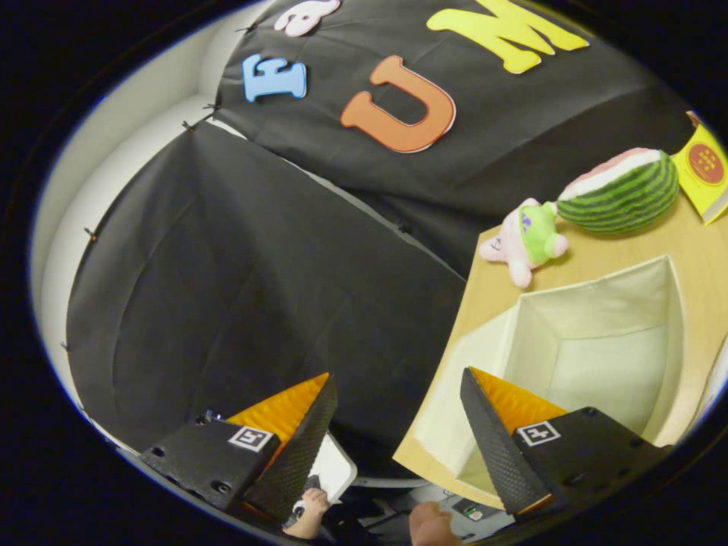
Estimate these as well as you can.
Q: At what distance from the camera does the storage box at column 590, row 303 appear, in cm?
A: About 18.9cm.
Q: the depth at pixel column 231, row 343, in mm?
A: About 725mm.
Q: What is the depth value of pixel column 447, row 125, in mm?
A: About 522mm.
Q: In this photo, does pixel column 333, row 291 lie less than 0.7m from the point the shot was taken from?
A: No.
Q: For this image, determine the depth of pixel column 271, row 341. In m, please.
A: About 0.783m.
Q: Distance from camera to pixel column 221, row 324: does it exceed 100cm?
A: No.
